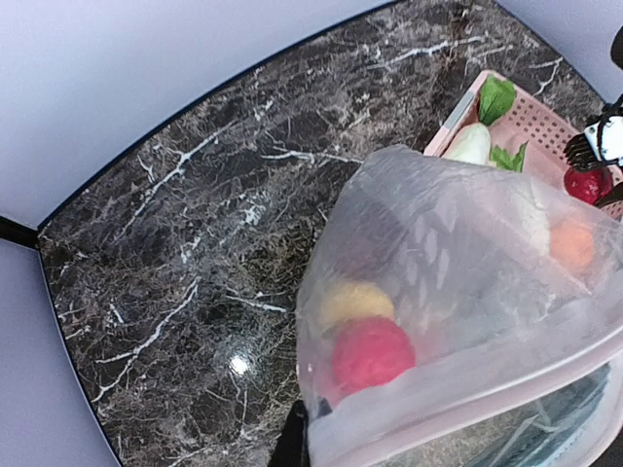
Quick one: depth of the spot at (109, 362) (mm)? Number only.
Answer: 441
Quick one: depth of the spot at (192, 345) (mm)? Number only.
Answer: 432
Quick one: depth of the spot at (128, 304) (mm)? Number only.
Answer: 462
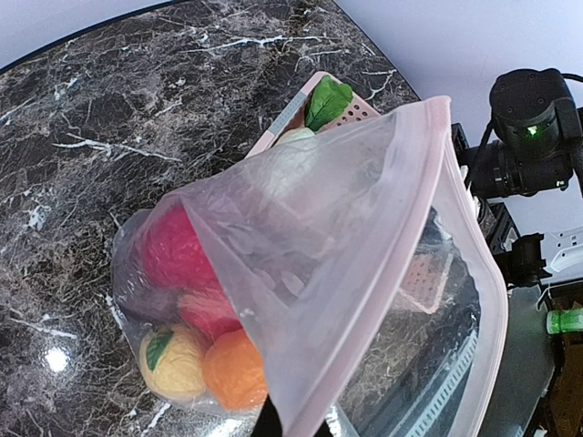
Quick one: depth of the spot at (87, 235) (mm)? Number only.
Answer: 301
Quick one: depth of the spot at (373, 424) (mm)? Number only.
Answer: 385
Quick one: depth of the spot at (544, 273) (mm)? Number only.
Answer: 399
